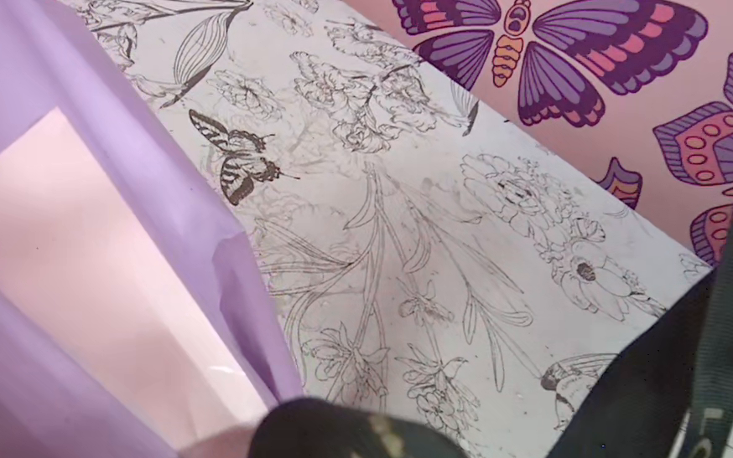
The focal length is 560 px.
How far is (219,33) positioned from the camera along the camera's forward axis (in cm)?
48.5

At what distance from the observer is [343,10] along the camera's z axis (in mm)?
672

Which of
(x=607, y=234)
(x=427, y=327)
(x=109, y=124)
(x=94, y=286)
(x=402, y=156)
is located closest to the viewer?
(x=94, y=286)

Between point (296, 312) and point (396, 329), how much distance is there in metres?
0.061

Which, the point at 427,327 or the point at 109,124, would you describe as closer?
the point at 109,124

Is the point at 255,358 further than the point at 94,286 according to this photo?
Yes

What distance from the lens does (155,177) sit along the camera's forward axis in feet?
0.697

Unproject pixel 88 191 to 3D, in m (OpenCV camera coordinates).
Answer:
(-0.086, -0.011, 0.160)

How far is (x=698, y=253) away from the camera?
673mm

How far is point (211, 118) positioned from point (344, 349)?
0.612 feet

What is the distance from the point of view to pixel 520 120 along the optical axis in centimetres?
71.0

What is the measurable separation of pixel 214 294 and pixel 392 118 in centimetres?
33.4

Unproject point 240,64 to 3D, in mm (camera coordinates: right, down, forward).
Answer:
(-110, -131, 463)

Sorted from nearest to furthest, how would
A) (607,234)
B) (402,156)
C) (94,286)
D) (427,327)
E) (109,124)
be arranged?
1. (94,286)
2. (109,124)
3. (427,327)
4. (402,156)
5. (607,234)

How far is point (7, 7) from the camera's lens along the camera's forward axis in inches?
6.92

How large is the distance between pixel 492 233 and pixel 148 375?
1.118ft

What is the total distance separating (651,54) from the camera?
2.073 feet

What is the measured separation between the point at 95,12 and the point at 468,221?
13.00 inches

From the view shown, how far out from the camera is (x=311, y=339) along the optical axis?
0.293 meters

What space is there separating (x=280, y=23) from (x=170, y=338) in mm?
462

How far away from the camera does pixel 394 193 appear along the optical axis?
0.434 meters

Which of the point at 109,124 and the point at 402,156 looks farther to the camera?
the point at 402,156

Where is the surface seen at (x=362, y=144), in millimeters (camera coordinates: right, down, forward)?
(-9, -65, 464)
